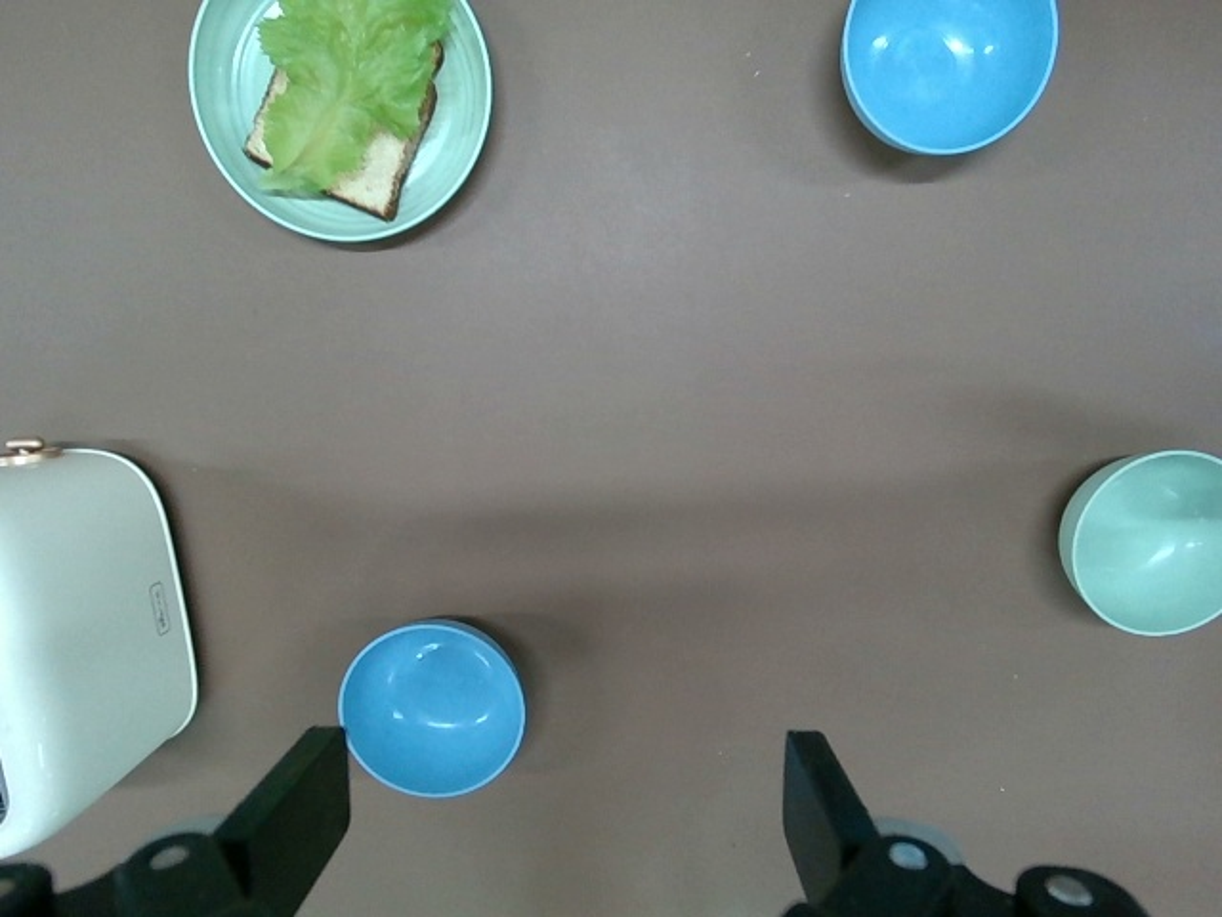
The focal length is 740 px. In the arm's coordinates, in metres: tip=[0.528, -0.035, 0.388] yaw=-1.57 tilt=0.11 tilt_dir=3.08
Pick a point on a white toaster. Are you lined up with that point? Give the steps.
White toaster: pixel (96, 639)
Going straight down, the gripper lands at: (606, 444)
Gap right in the picture ~ -0.324 m
Gap up in the picture ~ -0.099 m
Picture right, in the arm's axes = (cos(yaw), sin(yaw)) = (cos(-1.57), sin(-1.57)) = (0.001, -1.000)
Picture up, in the arm's axes = (-sin(yaw), cos(yaw)) = (1.000, 0.001)
Move = gap right * picture right + gap up * picture up = -0.324 * (0.001, -1.000) + (-0.099) * (1.000, 0.001) = (-0.099, 0.324) m
New position = tip + move = (0.528, -0.035) + (-0.099, 0.324) = (0.429, 0.289) m
Distance to move = sqrt((-0.099)**2 + 0.324**2) = 0.339 m
Lined up (within 0.02 m)? 0.339 >= 0.02, so no
